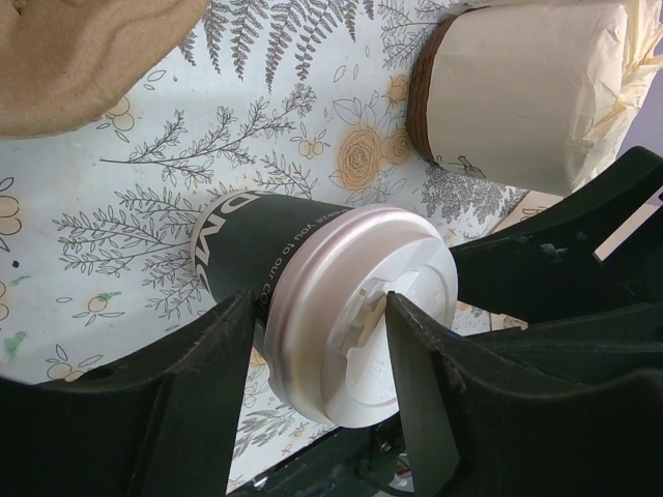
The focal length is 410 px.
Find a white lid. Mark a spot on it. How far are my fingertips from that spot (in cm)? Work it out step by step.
Where the fingertips would meet: pixel (319, 301), depth ≈ 14.9 cm
White lid: pixel (325, 339), depth ≈ 13.0 cm
Ahead = object depth - fingertip depth = 13.0 - 14.9 = -1.9 cm
Right of the fingertips ≈ 0.2 cm
Down from the fingertips ≈ 1.0 cm
Straight-line distance = √(ahead² + right² + down²) = √((-1.9)² + 0.2² + 1.0²) = 2.2 cm
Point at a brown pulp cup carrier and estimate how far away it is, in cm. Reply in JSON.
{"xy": [73, 54], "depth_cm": 10.8}
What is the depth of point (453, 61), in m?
0.256
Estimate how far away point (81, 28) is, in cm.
10.8
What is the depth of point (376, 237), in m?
0.139
